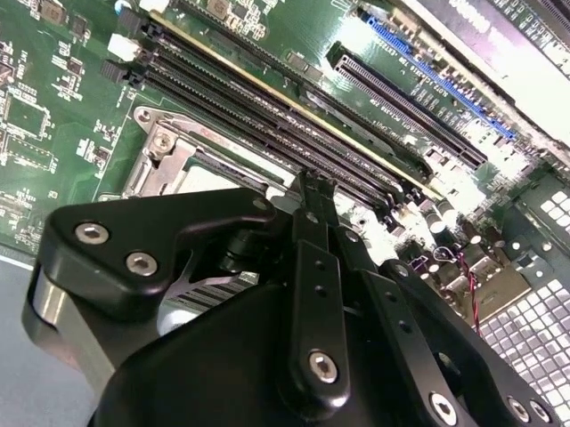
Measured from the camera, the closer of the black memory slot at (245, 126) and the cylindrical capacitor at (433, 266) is the black memory slot.
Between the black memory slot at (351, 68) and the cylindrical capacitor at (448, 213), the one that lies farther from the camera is the cylindrical capacitor.
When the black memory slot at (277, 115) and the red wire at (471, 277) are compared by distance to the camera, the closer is the black memory slot.
